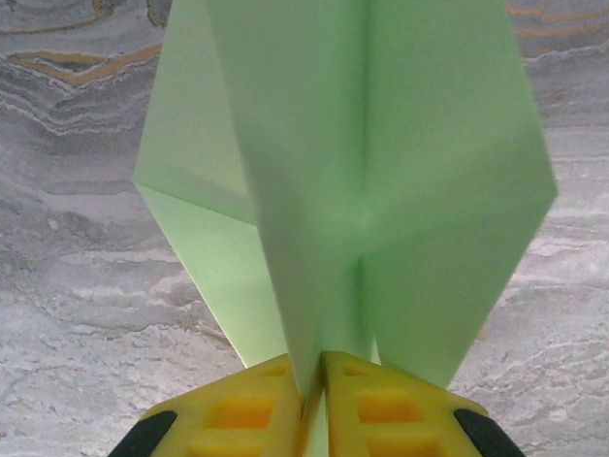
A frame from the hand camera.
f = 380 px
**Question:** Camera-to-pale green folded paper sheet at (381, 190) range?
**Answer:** 4 inches.

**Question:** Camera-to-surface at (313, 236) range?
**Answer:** 4 inches.

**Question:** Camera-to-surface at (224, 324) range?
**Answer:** 4 inches.

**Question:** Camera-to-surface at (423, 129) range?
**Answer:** 3 inches.

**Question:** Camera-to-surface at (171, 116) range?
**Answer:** 3 inches.

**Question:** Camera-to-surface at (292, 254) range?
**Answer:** 4 inches.

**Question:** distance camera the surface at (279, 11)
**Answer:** 3 inches.

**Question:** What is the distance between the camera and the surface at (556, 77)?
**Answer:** 3 inches.

